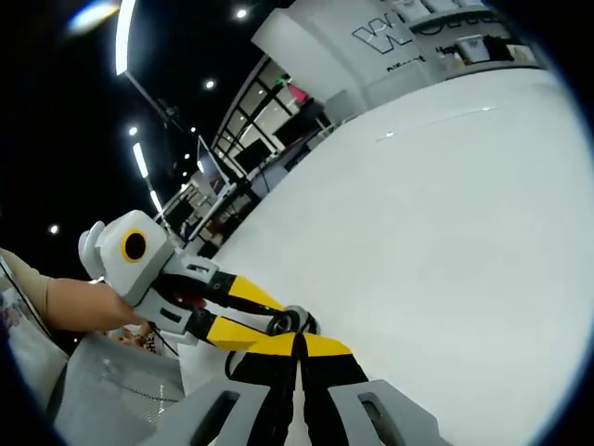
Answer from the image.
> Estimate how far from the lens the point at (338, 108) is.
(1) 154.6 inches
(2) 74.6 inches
2
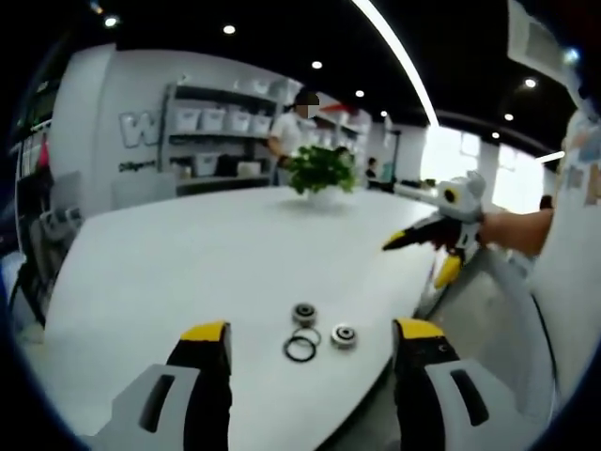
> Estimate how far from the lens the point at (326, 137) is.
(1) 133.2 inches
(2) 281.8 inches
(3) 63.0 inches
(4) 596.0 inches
1
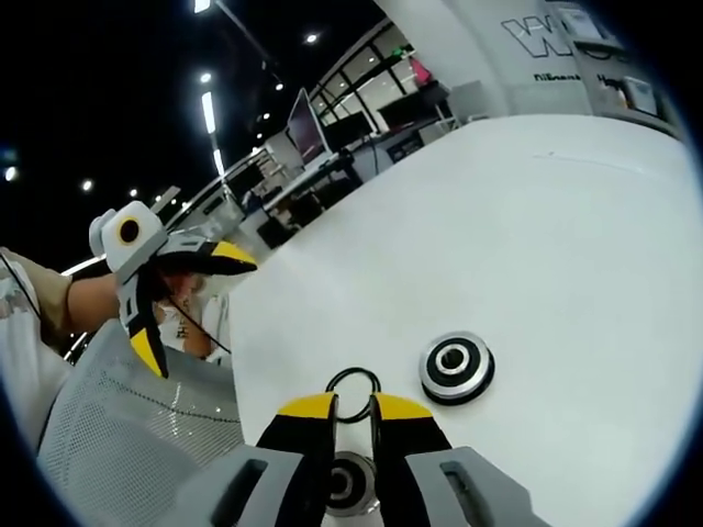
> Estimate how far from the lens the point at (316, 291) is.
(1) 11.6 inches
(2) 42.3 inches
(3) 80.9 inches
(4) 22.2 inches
1
